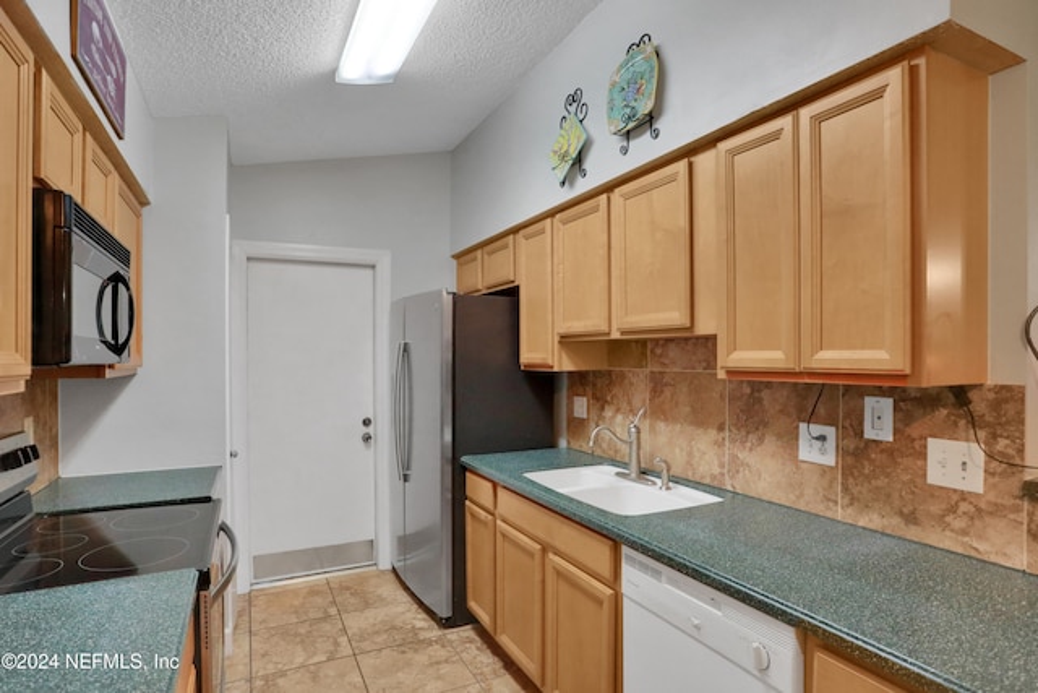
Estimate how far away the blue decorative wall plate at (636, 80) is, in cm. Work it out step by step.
Edges: (642, 36), (626, 134)
True size ~ 35.3 cm
Size in pixels = sqrt((642 - 626)**2 + (134 - 36)**2) = 99 px
Focal length ~ 590 px
Depth = focal length * true size / size in pixels = 590 * 35.3 / 99 = 210.4 cm
